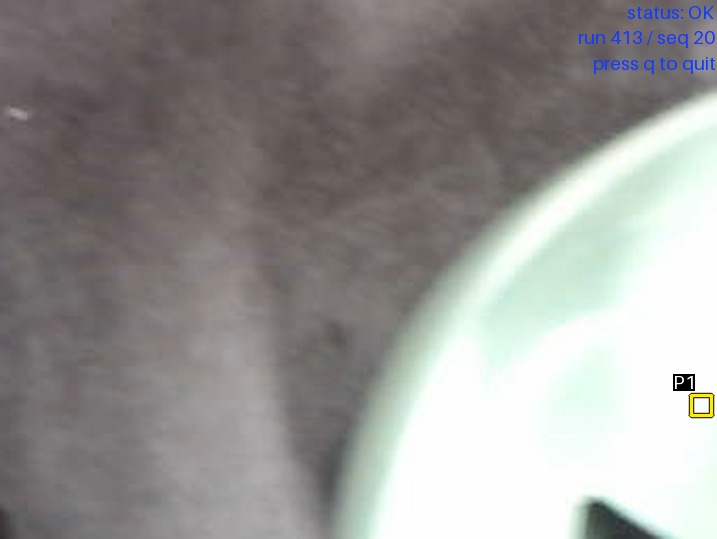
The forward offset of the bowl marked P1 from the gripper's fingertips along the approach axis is 5.1 cm.
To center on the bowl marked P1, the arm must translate right.
